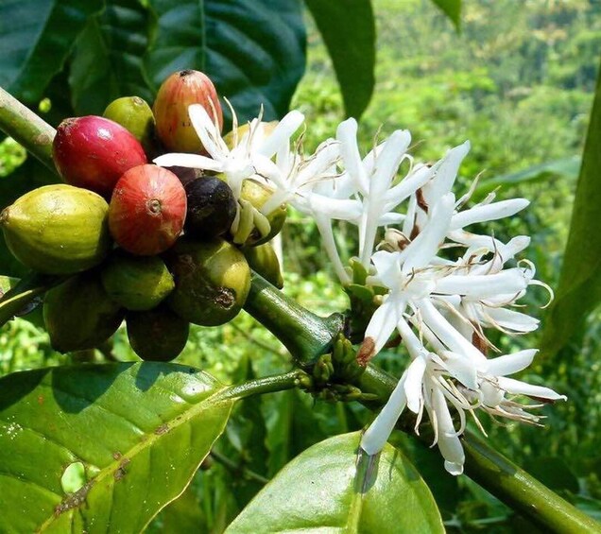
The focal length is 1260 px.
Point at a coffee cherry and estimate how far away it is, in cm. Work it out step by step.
Position in the image: (94, 153)
Edges: (52, 146), (145, 162)
Span in the image = √((145 − 52)² + (162 − 146)²) = 94 px
Physical span ≈ 1.5 cm
Distance from the camera = focal length × physical span / span in the image = 1260 × 1.5 / 94 = 20.1 cm
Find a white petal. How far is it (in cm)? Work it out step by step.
Position in the image: (483, 284)
Edges: (436, 287), (527, 281)
Span in the image = √((527 − 436)² + (287 − 281)²) = 91 px
Physical span ≈ 1.5 cm
Distance from the camera = focal length × physical span / span in the image = 1260 × 1.5 / 91 = 20.8 cm
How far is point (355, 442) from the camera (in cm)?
20.4
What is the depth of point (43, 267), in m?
0.19
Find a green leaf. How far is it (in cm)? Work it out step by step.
Position in the image: (343, 494)
Edges: (233, 521), (428, 490)
Span in the image = √((428 − 233)² + (521 − 490)²) = 197 px
Physical span ≈ 3.1 cm
Distance from the camera = focal length × physical span / span in the image = 1260 × 3.1 / 197 = 19.8 cm
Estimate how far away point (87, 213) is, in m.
0.19
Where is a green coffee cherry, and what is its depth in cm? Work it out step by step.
Position in the image: (208, 281)
Edges: (198, 241), (218, 324)
Span in the image = √((218 − 198)² + (324 − 241)²) = 85 px
Physical span ≈ 1.3 cm
Distance from the camera = focal length × physical span / span in the image = 1260 × 1.3 / 85 = 19.3 cm
